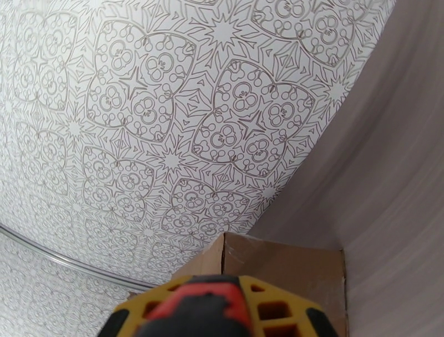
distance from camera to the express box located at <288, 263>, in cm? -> 21.0 centimeters.
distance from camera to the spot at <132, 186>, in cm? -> 47.1 centimeters.
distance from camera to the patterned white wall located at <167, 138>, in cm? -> 39.8 centimeters.
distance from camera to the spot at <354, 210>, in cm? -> 24.8 centimeters.
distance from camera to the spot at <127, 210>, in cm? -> 51.6 centimeters.
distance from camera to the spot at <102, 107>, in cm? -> 35.8 centimeters.
